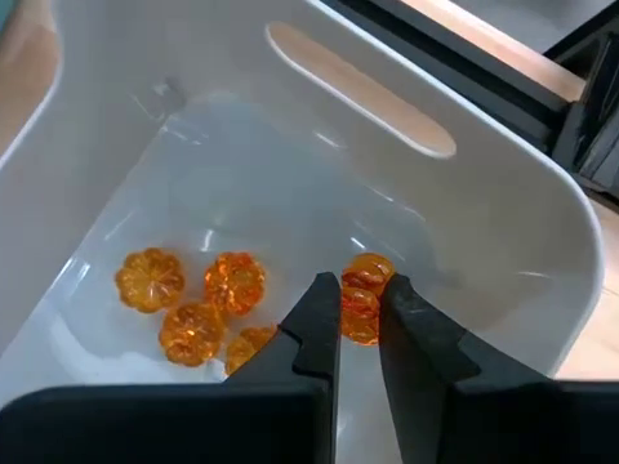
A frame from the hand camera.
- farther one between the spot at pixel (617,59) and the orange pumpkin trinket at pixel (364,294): The spot at pixel (617,59).
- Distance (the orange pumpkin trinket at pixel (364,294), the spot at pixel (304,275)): 5.6 cm.
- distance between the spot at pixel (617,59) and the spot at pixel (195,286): 17.8 cm.
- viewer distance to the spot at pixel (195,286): 16.2 cm.
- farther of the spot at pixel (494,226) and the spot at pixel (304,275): The spot at pixel (304,275).
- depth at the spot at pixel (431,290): 15.2 cm.
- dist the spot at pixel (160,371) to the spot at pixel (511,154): 14.2 cm.
